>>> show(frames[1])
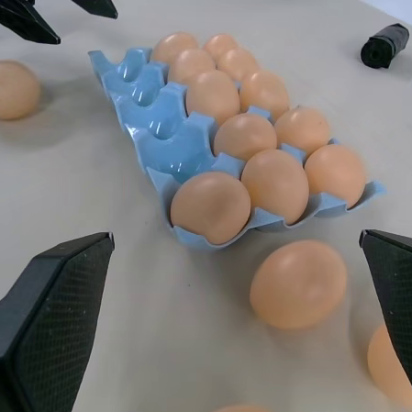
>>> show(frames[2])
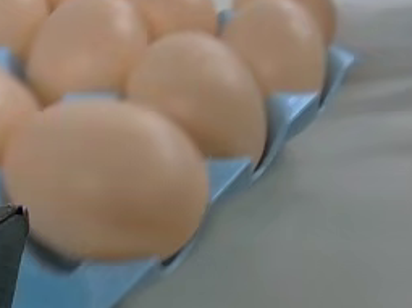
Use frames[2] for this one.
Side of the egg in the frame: left.
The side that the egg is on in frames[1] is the right.
